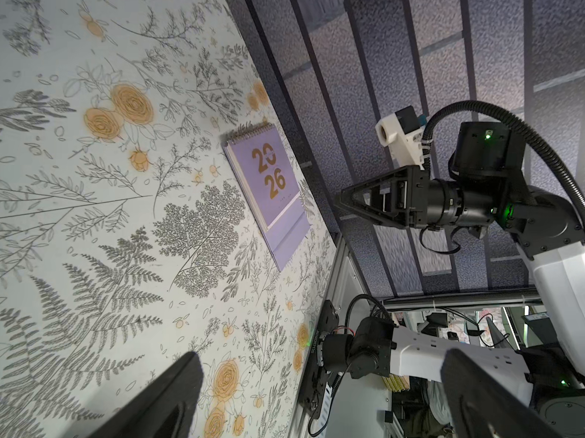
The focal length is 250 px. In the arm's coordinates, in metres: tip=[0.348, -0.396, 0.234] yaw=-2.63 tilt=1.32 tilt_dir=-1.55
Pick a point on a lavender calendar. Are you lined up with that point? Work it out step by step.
Lavender calendar: at (255, 151)
Going straight down, the gripper lands at: (68, 373)
Error right in the image ≈ 0.111 m
Error up in the image ≈ 0.297 m
Image right, in the arm's axes = (cos(yaw), sin(yaw)) = (cos(-2.63), sin(-2.63)) = (-0.872, -0.490)
Image up, in the arm's axes = (-sin(yaw), cos(yaw)) = (0.490, -0.872)
Move = error right × image right + error up × image up = 0.111 × (-0.872, -0.490) + 0.297 × (0.490, -0.872) = (0.049, -0.313) m
Target = tip + move = (0.348, -0.396) + (0.049, -0.313) = (0.397, -0.709) m
Length of the move = √(0.049² + (-0.313)²) = 0.317 m
Lined up (within 0.02 m)? 0.317 ≥ 0.02, so no
